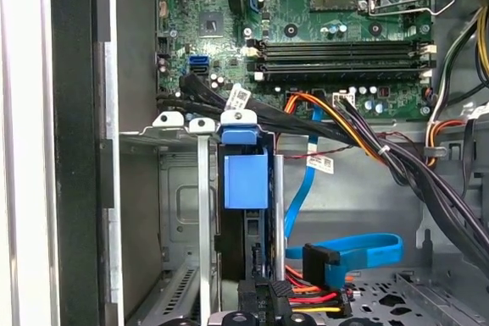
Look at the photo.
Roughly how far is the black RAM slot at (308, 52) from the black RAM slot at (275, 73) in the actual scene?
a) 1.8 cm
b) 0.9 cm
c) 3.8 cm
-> c
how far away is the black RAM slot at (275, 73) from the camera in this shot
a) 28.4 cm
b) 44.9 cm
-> a
